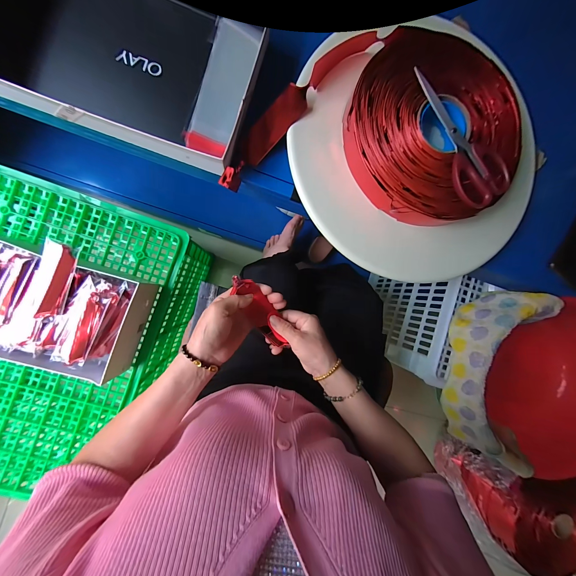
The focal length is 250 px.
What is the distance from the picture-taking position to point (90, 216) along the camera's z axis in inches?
21.88

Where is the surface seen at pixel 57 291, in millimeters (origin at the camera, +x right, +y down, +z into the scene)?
(-414, 6, 450)

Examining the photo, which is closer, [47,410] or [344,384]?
[344,384]

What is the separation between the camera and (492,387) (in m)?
0.622

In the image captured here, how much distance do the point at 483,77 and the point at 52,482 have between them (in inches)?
28.66

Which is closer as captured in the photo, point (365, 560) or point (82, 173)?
point (365, 560)

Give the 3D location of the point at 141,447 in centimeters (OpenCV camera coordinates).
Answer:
(-16.9, 18.4, 28.8)

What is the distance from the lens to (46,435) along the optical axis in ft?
1.810

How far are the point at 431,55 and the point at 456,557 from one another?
56.1 cm

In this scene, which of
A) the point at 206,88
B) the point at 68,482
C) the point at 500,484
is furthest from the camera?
the point at 500,484

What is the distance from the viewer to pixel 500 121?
36.5 cm

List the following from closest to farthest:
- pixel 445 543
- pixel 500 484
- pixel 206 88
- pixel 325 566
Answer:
pixel 325 566
pixel 445 543
pixel 206 88
pixel 500 484

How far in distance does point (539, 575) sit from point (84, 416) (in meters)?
1.355

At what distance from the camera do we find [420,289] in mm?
657

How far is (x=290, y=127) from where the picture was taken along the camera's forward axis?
35.6cm

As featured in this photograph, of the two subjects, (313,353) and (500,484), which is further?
(500,484)

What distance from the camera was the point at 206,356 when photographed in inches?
12.18

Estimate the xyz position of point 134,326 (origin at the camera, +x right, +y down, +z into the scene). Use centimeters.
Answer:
(-31.1, 7.9, 50.8)

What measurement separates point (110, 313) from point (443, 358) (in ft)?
2.283

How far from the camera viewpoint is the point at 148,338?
1.902ft

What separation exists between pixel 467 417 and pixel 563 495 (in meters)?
0.812

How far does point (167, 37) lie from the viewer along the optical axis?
0.374 metres

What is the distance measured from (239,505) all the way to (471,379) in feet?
1.444
